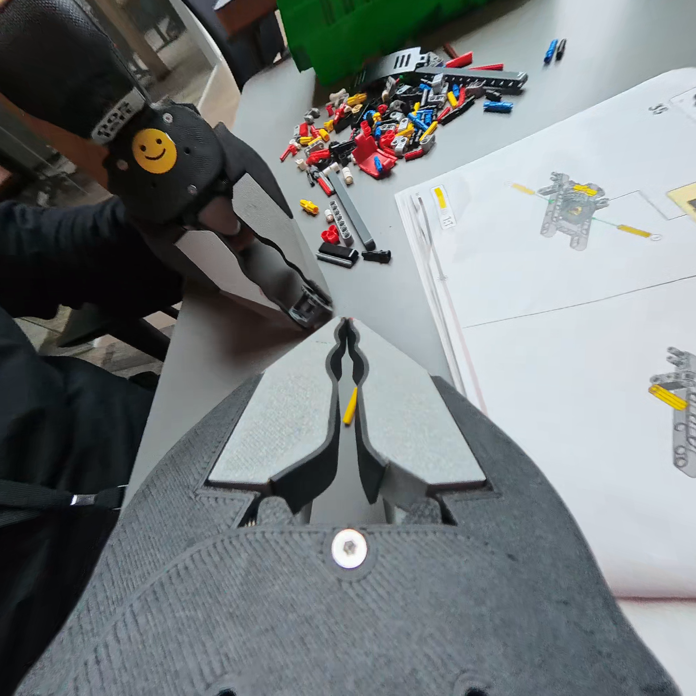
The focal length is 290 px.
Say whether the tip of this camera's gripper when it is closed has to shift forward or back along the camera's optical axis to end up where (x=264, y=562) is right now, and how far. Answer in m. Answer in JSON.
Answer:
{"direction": "back", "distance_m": 0.105}

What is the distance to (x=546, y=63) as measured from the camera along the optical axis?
242mm

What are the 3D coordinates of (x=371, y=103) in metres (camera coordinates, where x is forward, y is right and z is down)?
(0.313, 0.025, -0.261)

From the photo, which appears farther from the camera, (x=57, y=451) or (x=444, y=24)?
(x=444, y=24)

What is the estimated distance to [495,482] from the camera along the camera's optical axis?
0.065 meters

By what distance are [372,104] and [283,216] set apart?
0.694 ft

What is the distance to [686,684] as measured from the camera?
3.74 inches

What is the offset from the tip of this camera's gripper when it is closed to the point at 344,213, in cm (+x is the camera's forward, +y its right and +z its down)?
(11.4, -0.3, -10.9)

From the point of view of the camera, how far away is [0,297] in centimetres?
31.2

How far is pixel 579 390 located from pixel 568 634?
12.3 cm

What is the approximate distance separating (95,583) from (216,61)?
15.996 feet

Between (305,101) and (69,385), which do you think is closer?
(69,385)

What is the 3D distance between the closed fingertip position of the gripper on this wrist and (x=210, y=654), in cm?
12.8

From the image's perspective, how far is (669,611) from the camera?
103 millimetres

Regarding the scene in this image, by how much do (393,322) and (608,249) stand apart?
0.125 meters

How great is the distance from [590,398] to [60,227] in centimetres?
46.8

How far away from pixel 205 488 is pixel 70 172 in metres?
4.514

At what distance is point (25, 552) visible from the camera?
0.212m

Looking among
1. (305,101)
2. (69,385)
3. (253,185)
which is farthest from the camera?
(305,101)

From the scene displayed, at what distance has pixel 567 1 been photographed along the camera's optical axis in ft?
0.865

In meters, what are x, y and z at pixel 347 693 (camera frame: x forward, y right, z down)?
(0.036, 0.000, 0.043)

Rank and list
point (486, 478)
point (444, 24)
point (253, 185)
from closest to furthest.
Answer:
point (486, 478)
point (253, 185)
point (444, 24)

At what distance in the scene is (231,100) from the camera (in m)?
2.692

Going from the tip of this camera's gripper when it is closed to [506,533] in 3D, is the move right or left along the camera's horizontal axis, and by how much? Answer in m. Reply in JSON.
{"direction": "right", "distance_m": 0.031}

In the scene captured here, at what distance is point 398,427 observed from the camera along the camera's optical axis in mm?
77

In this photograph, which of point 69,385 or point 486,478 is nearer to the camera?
point 486,478

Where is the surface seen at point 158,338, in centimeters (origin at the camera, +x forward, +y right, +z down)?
(50.1, -32.4, -1.7)
